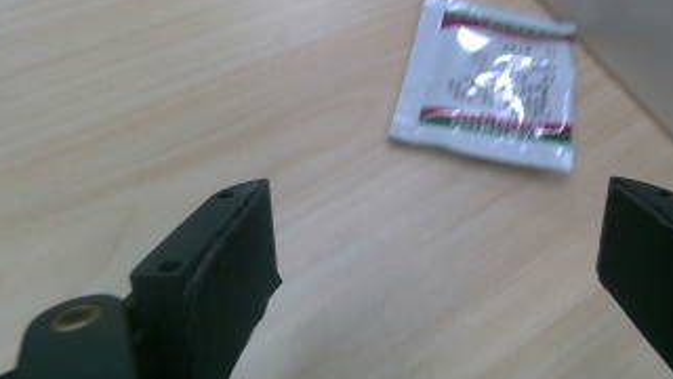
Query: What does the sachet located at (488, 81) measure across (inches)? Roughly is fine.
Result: roughly 3 in
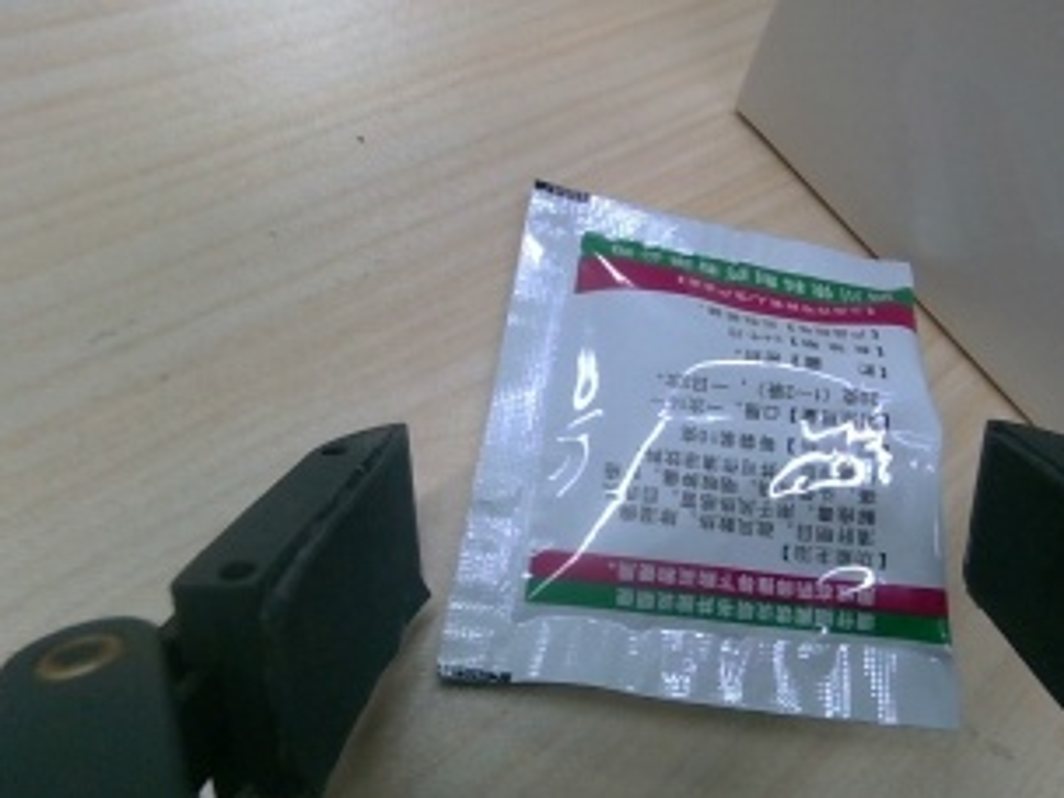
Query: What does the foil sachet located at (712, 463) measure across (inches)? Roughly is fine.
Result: roughly 3 in
